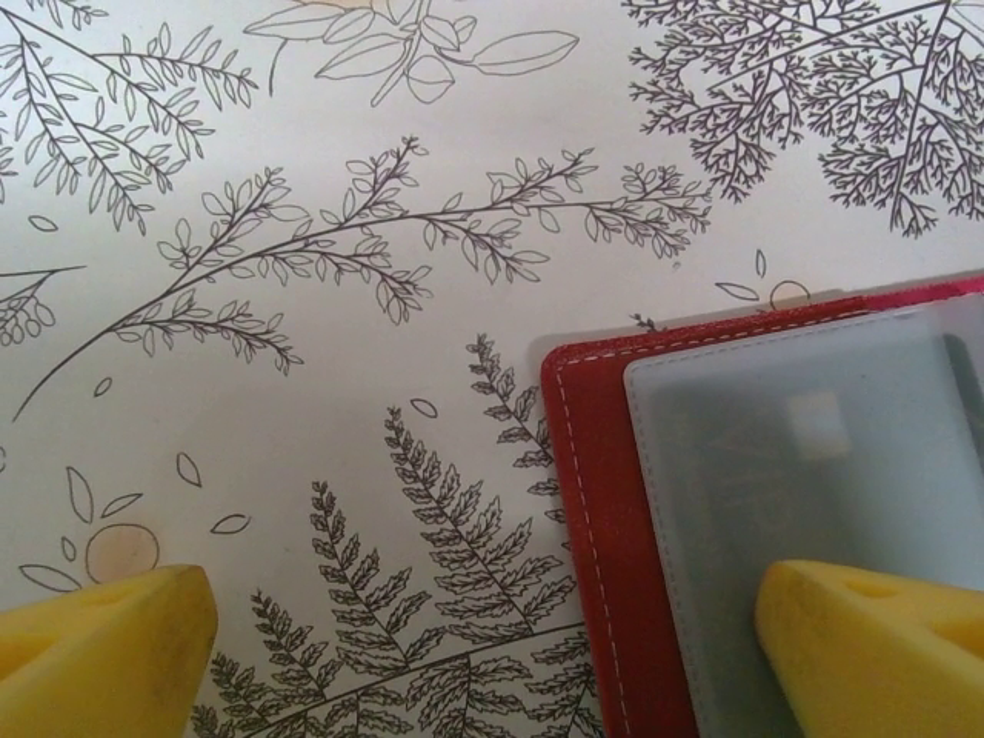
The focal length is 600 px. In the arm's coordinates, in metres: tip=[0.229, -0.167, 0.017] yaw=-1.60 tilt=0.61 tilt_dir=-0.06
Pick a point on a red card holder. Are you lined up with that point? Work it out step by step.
Red card holder: at (643, 692)
Where the gripper would land if lowered vertically: (507, 579)
Offset right in the picture ≈ 0.022 m
Offset up in the picture ≈ -0.018 m
Picture right, in the arm's axes = (cos(yaw), sin(yaw)) = (cos(-1.60), sin(-1.60)) = (-0.029, -1.000)
Picture up, in the arm's axes = (-sin(yaw), cos(yaw)) = (1.000, -0.029)
Move = offset right * picture right + offset up * picture up = 0.022 * (-0.029, -1.000) + (-0.018) * (1.000, -0.029) = (-0.019, -0.021) m
Target = tip + move = (0.229, -0.167) + (-0.019, -0.021) = (0.210, -0.188) m
Length of the move = sqrt((-0.019)^2 + (-0.021)^2) = 0.028 m
Lined up (within 0.02 m)? 0.028 >= 0.02, so no
